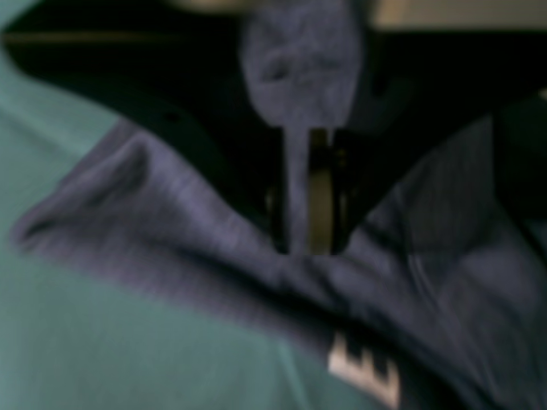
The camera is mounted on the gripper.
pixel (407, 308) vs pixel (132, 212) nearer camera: pixel (407, 308)
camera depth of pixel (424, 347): 139 mm
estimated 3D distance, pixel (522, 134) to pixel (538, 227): 47 mm
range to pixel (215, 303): 146 mm
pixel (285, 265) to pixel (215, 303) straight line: 37 mm
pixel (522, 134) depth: 146 mm
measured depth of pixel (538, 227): 142 mm
